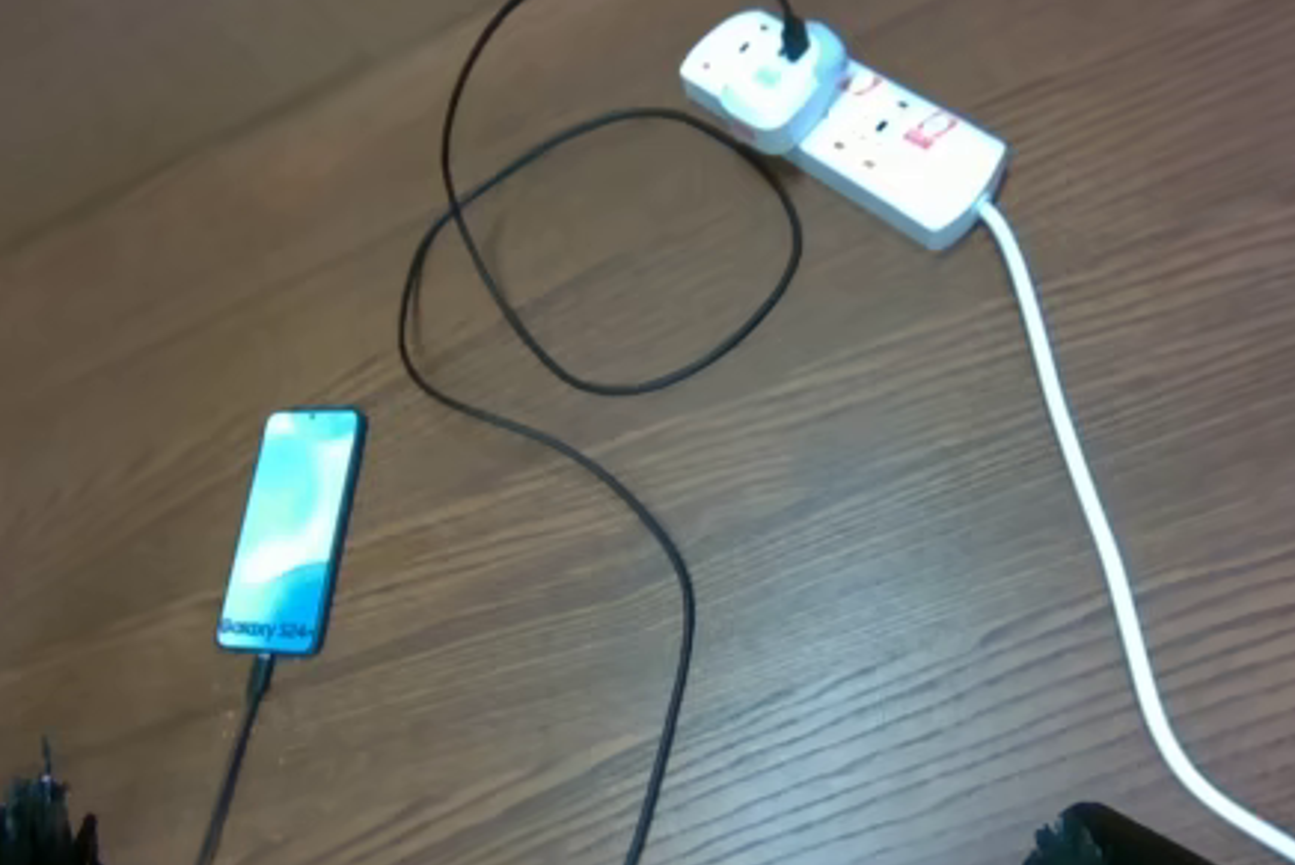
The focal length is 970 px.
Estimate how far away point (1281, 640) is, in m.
0.413
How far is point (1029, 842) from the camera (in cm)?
42.1
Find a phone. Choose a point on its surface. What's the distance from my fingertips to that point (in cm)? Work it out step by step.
Where the fingertips would meet: pixel (580, 850), depth ≈ 9.5 cm
Phone: pixel (277, 598), depth ≈ 59.3 cm
Ahead = object depth − fingertip depth = 59.3 − 9.5 = 49.8 cm
Right of the fingertips ≈ -18.7 cm
Down from the fingertips ≈ 2.9 cm
Straight-line distance = √(ahead² + right² + down²) = √(49.8² + (-18.7)² + 2.9²) = 53.3 cm
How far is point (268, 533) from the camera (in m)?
0.611
